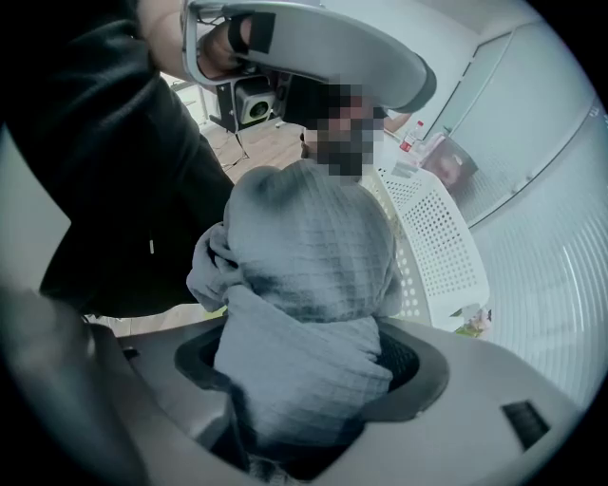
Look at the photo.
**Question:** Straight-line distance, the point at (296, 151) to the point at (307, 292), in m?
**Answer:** Around 2.032 metres.

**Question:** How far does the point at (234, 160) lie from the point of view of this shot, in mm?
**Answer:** The camera is 1486 millimetres from the point at (234, 160).

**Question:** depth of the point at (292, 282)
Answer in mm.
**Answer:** Its depth is about 67 millimetres.

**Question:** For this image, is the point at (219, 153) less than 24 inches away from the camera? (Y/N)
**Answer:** N

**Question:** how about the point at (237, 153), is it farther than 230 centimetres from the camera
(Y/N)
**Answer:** N

